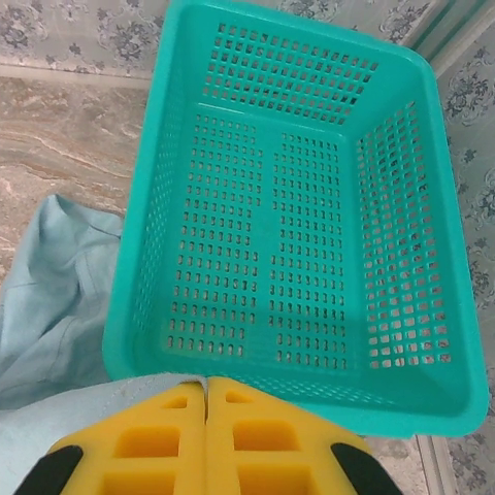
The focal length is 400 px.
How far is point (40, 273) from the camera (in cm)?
31.6
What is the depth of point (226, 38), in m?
0.381
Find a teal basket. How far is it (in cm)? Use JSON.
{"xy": [294, 258], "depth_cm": 40.0}
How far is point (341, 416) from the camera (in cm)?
24.9
